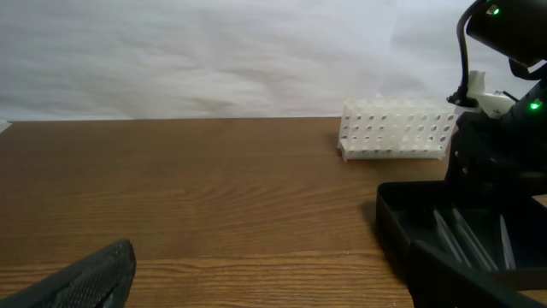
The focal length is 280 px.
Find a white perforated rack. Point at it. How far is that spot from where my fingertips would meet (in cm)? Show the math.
Where the fingertips would meet: pixel (268, 257), depth ≈ 9.7 cm
White perforated rack: pixel (391, 128), depth ≈ 45.7 cm
Forward = object depth − fingertip depth = 45.7 − 9.7 = 36.0 cm
Right of the fingertips ≈ 20.5 cm
Down from the fingertips ≈ -7.9 cm
Straight-line distance = √(forward² + right² + down²) = √(36.0² + 20.5² + (-7.9)²) = 42.2 cm
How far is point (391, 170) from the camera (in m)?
0.457
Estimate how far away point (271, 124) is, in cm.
61.3
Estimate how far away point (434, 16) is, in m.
0.547
